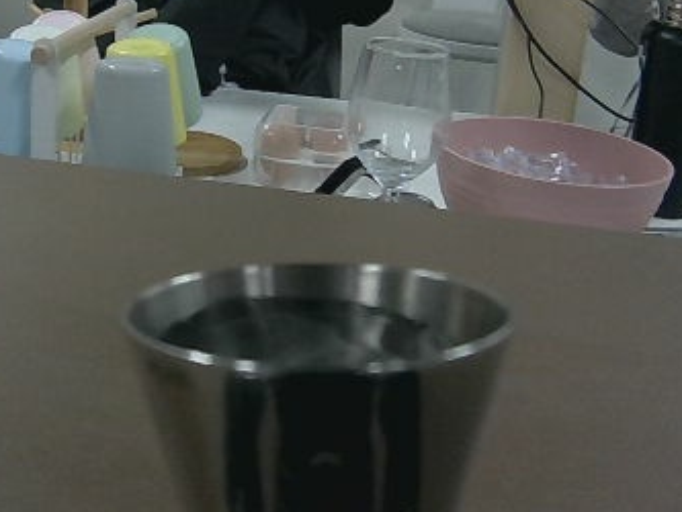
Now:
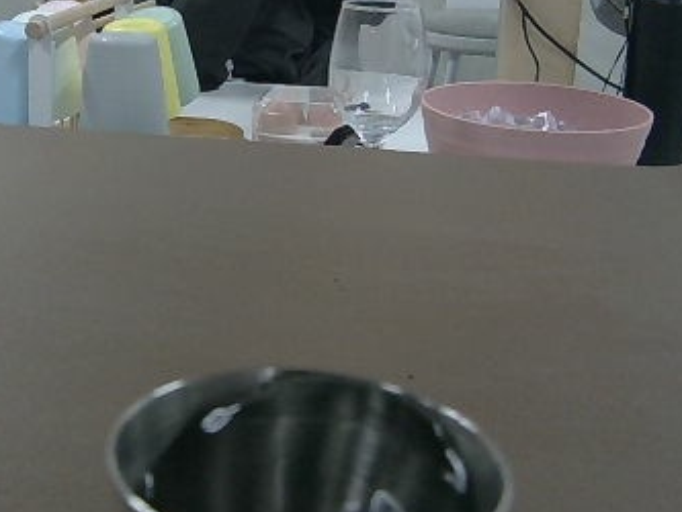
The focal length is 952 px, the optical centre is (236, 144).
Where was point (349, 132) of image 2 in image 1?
[357, 165]
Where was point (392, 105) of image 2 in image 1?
[411, 150]
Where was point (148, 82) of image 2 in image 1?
[156, 112]
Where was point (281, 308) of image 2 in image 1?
hidden
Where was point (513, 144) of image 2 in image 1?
[531, 194]
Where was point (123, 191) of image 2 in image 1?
[141, 249]
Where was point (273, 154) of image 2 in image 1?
[291, 206]
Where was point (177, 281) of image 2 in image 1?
hidden
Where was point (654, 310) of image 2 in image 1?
out of view
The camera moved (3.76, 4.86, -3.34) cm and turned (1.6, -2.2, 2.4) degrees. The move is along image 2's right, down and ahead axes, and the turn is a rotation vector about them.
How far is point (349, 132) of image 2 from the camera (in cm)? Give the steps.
Same point in image 1: (357, 165)
Lens distortion: small
Without the rotation = (357, 165) rotated by (-1.6, 2.2, -2.4) degrees = (396, 186)
Parallax in y = 186 − 132 = 54 px
Pixels from centre = 186 − 144 = 42 px
Depth = (focal length × move down − pixels from centre × move ahead) / parallax = (952 × 4.86 − 42 × (-3.34)) / 54 = (4626.72 − (-140.28)) / 54 = 4767 / 54 = 88.3 cm
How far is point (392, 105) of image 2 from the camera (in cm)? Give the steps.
Same point in image 1: (411, 150)
Lens distortion: small
Without the rotation = (411, 150) rotated by (-1.6, 2.2, -2.4) degrees = (450, 169)
Parallax in y = 169 − 105 = 64 px
Pixels from centre = 169 − 144 = 25 px
Depth = (focal length × move down − pixels from centre × move ahead) / parallax = (952 × 4.86 − 25 × (-3.34)) / 64 = (4626.72 − (-83.5)) / 64 = 4710.22 / 64 = 73.6 cm
